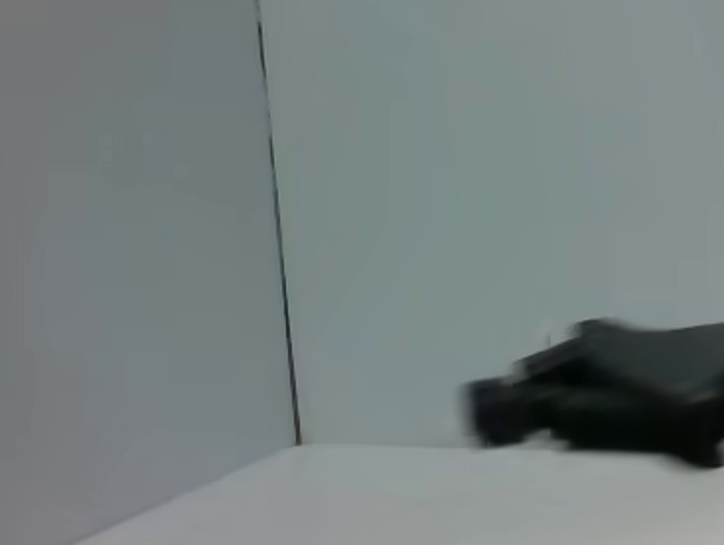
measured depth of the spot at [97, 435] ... 0.72m
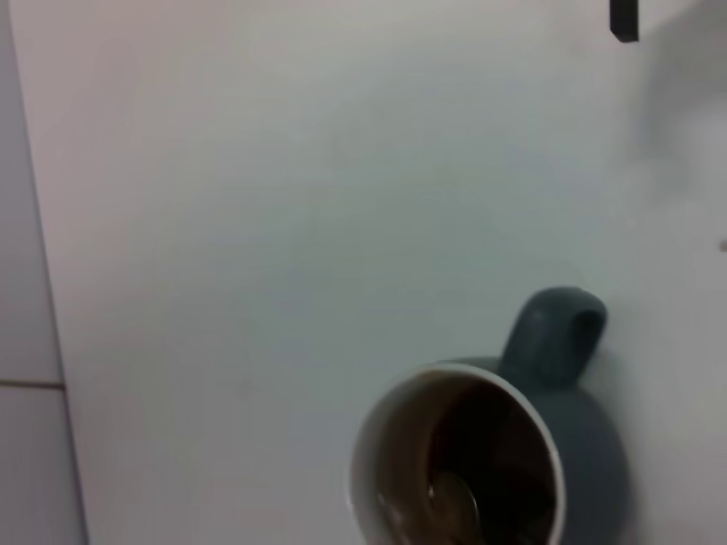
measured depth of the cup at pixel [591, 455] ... 0.24m
